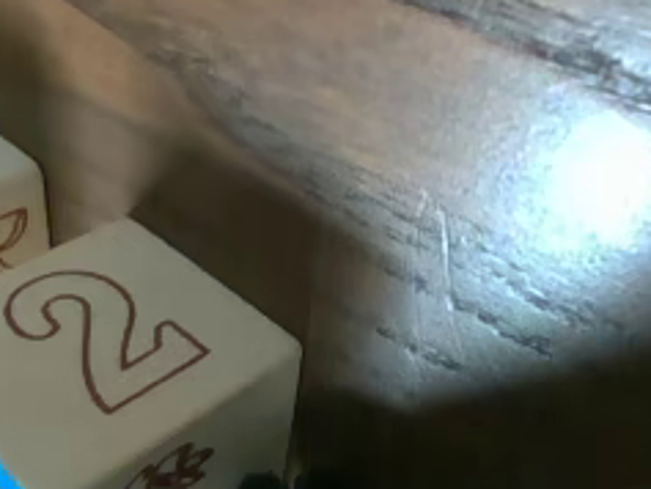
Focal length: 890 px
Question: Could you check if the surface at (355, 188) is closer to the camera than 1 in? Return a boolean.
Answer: False

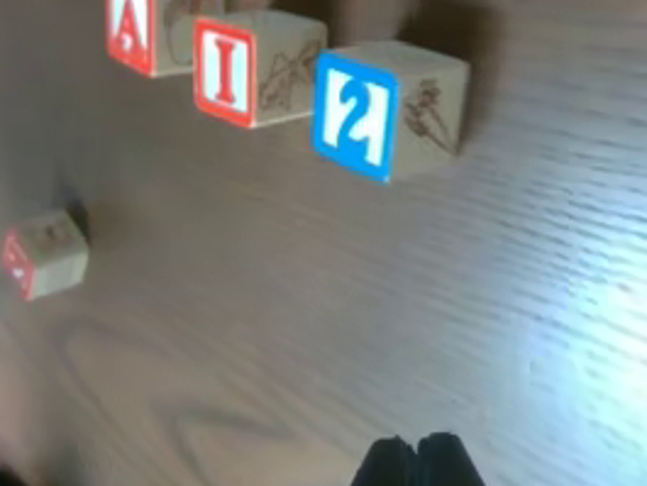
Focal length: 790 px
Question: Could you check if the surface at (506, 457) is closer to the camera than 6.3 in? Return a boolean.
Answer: False

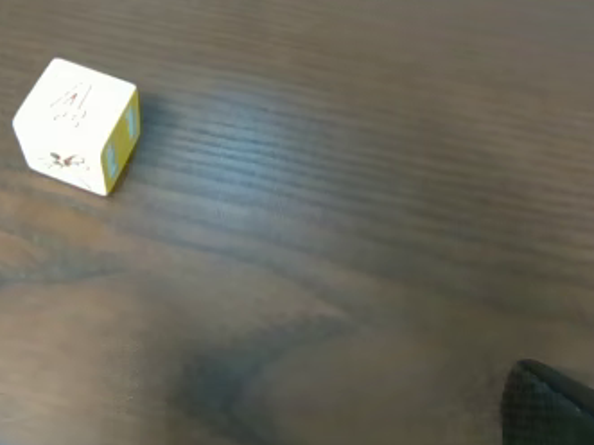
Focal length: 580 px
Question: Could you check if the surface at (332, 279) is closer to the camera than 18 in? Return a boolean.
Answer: True

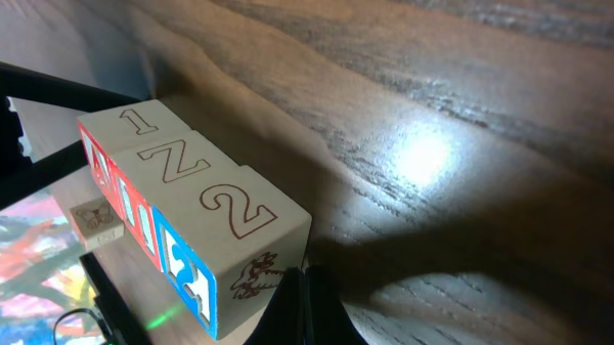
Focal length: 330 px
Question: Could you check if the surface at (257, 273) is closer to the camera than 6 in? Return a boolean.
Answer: True

